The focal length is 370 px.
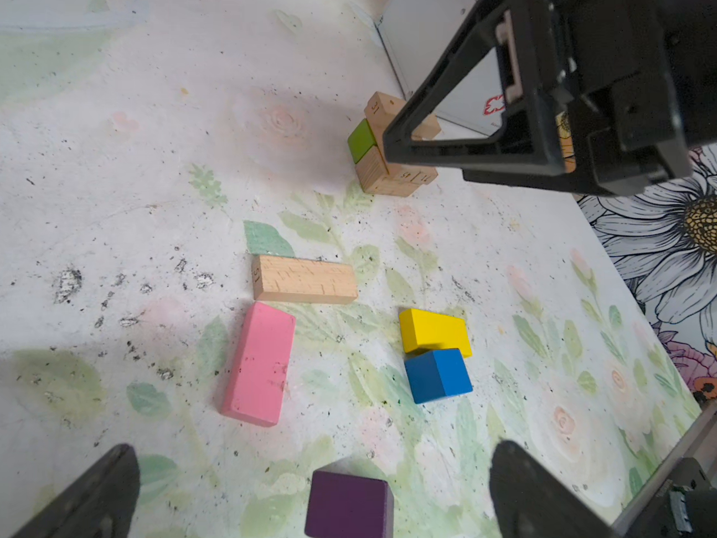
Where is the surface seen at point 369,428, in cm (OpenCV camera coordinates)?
(0.6, 9.6, 24.9)

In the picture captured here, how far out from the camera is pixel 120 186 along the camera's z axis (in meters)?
0.212

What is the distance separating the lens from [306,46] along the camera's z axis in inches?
15.84

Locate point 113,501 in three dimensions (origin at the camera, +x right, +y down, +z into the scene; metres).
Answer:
(-0.054, 0.048, 0.079)

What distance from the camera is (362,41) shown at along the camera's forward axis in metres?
0.486

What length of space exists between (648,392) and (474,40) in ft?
1.763

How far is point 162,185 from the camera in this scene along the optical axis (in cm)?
22.9

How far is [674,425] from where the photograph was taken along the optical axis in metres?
0.516

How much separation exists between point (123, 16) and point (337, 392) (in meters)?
0.310

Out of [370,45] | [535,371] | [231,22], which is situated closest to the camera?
[231,22]

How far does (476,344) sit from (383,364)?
0.115 metres

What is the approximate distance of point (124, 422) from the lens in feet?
0.553

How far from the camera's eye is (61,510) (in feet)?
0.216

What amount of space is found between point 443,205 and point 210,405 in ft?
1.042

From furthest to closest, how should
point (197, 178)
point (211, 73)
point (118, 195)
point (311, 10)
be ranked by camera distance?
point (311, 10) → point (211, 73) → point (197, 178) → point (118, 195)

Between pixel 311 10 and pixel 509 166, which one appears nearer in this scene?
pixel 509 166

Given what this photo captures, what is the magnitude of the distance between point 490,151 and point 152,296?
0.596 feet

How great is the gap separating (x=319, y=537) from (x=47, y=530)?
0.165 meters

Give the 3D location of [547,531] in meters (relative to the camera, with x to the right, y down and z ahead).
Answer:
(0.038, 0.050, 0.083)

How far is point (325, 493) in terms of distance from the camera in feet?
0.679

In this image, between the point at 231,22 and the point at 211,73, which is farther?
the point at 231,22

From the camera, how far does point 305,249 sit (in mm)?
279

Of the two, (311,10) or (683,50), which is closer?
(683,50)
